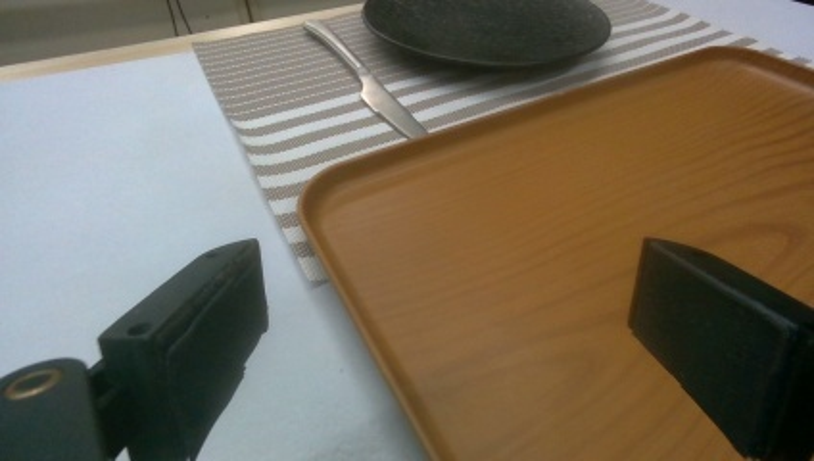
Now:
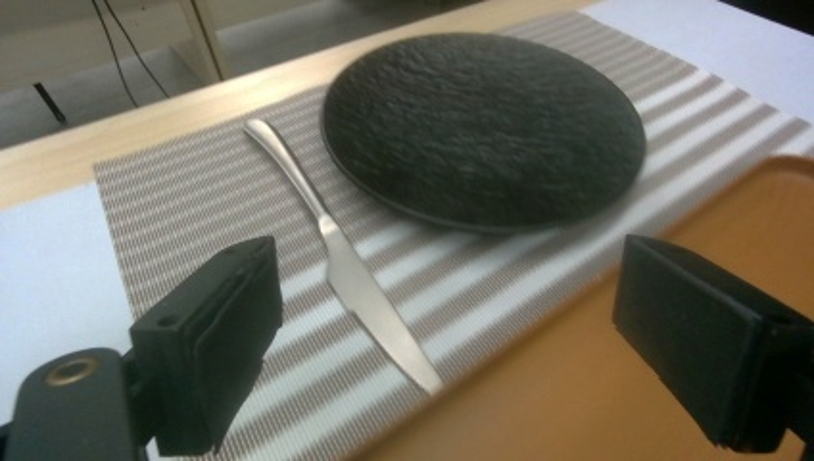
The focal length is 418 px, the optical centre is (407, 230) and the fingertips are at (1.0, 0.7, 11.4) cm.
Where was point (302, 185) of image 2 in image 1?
[346, 53]
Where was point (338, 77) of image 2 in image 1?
out of view
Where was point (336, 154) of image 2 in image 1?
[373, 25]
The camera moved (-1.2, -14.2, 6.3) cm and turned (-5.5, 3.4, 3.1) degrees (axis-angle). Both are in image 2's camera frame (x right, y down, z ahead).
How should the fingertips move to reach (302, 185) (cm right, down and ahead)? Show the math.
Same point in image 1: (346, 53)
Lens distortion: small
With the camera's turn undone = (346, 53) rotated by (5.5, -3.4, -3.1) degrees = (306, 6)
Disparity in y = 6 − 185 = -179 px
Pixels from centre = 6 − 230 = -224 px
Depth = (focal length × move down − pixels from centre × move ahead) ÷ disparity = (418 × (-14.2) − (-224) × 6.3) ÷ (-179) = (-5935.6 − (-1411.2)) ÷ (-179) = -4524.4 ÷ (-179) = 25.3 cm
Right of the camera = (x − centre x) × depth ÷ focal length = (302 − 407) × 25.3 ÷ 418 = -6.4 cm
Down from the camera = (y − centre y) × depth ÷ focal length = (185 − 230) × 25.3 ÷ 418 = -2.7 cm
From the fingertips = (right, down, depth) − fingertips = (-6.4, -2.7, 25.3) − (1.0, 0.7, 11.4) = (-7.4, -3.4, 13.9) cm
Would closing now pinch that exact spot? no
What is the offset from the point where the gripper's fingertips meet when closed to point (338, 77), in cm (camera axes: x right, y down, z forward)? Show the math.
Same point in image 1: out of view, so can't triangulate
Depth by eye ≈ 29.1 cm
Right of the camera = (x − centre x) × depth ÷ focal length = (338 − 407) × 29.1 ÷ 418 = -4.8 cm
Down from the camera = (y − centre y) × depth ÷ focal length = (77 − 230) × 29.1 ÷ 418 = -10.7 cm
From the fingertips = (right, down, depth) − fingertips = (-4.8, -10.7, 29.1) − (1.0, 0.7, 11.4) = (-5.8, -11.4, 17.7) cm
Would closing now pinch that exact spot? no
